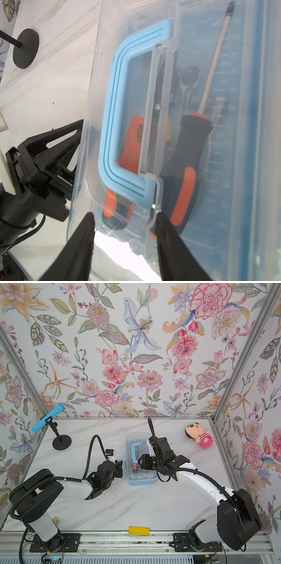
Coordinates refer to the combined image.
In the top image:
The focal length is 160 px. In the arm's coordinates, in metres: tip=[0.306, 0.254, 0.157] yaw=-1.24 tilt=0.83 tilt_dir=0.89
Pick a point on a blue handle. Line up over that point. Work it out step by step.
Blue handle: at (111, 116)
Spot straight below the gripper: (174, 192)
Error right in the image ≈ -0.019 m
Error up in the image ≈ 0.069 m
Image right, in the arm's axes = (cos(yaw), sin(yaw)) = (cos(-1.24), sin(-1.24)) = (0.325, -0.946)
Image up, in the arm's axes = (-sin(yaw), cos(yaw)) = (0.946, 0.325)
Move = error right · image right + error up · image up = -0.019 · (0.325, -0.946) + 0.069 · (0.946, 0.325) = (0.059, 0.040) m
New position = tip + move = (0.306, 0.254) + (0.059, 0.040) = (0.365, 0.294) m
Length of the move = √(0.059² + 0.040²) = 0.071 m
Already lined up (within 0.02 m)? 0.071 ≥ 0.02, so no
